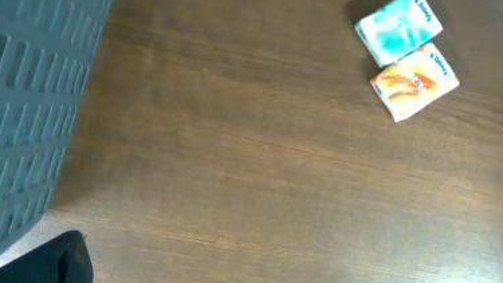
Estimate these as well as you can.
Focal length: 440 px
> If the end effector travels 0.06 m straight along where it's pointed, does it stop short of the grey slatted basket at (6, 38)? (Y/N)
Y
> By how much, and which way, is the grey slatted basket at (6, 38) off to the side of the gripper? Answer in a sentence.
I'd say 0.163 m to the left.
